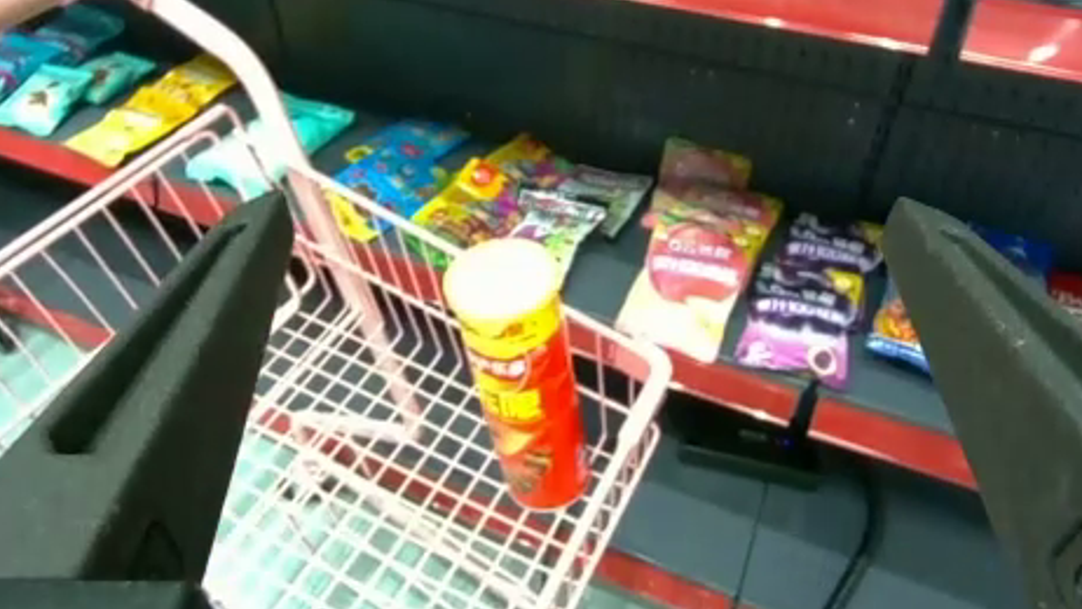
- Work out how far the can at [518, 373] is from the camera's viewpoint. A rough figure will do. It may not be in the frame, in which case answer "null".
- It's 18 inches away.
